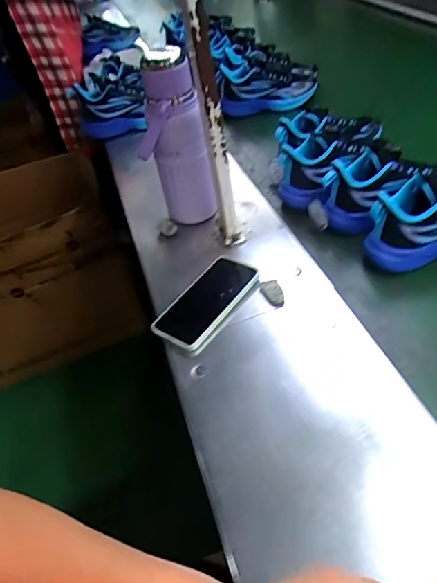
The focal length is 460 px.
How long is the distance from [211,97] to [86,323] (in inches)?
41.92

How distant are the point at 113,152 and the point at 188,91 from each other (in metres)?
0.424

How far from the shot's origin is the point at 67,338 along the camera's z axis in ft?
4.946

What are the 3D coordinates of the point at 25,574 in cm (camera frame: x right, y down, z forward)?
(-10.6, 15.6, 25.2)

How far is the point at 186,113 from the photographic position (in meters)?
0.644

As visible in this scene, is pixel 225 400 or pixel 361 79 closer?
pixel 225 400

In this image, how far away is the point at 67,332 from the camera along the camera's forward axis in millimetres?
1491

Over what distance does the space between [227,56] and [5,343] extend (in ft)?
3.521

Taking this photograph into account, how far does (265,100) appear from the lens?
108.2cm

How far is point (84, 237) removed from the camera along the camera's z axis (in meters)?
1.295

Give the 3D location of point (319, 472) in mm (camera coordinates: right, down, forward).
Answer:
(99, 178, 450)

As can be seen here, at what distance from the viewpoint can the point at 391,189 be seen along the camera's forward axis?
68.0cm

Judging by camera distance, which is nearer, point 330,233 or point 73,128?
point 330,233

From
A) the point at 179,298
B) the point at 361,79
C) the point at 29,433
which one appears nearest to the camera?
the point at 179,298

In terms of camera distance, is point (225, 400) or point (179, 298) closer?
point (225, 400)

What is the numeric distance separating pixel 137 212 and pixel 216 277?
0.238 m

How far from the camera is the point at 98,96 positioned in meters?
1.054

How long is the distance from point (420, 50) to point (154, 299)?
4.034ft

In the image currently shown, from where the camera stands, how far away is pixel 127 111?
106.7 cm

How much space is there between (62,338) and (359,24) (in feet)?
4.707

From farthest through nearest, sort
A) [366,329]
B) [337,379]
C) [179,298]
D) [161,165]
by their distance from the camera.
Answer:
[161,165] > [179,298] > [366,329] > [337,379]

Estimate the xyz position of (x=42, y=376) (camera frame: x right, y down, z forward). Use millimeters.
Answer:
(-601, 289, 1562)

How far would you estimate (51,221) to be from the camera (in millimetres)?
1202
